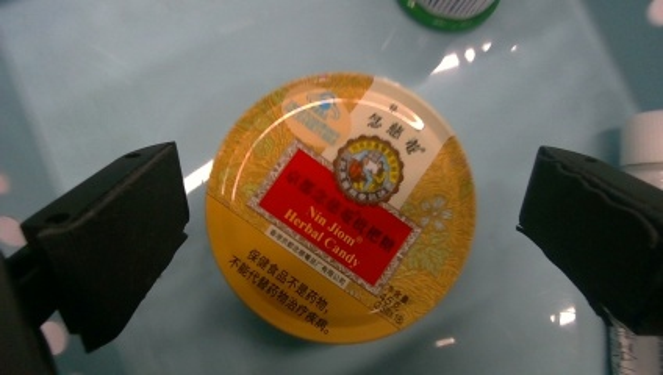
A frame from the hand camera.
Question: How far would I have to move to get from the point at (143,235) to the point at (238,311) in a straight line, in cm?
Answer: 5 centimetres

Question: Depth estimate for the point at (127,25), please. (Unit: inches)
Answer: 5 inches

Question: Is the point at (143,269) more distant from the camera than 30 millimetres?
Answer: yes

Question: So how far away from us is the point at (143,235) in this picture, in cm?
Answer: 7 centimetres

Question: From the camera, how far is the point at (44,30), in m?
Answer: 0.12 metres

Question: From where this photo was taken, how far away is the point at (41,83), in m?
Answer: 0.11 metres

